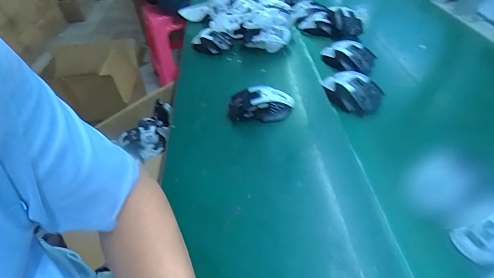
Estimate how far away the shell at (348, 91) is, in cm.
52.6
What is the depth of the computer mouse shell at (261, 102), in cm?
51.5
